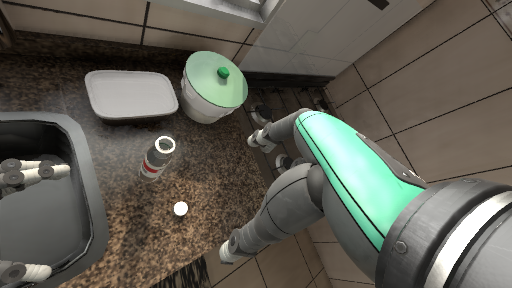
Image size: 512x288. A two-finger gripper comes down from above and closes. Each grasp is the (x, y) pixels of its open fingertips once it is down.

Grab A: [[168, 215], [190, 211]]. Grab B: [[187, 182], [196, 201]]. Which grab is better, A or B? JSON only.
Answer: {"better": "A", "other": "misses"}

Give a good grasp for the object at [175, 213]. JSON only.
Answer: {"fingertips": [[174, 198], [183, 219]]}

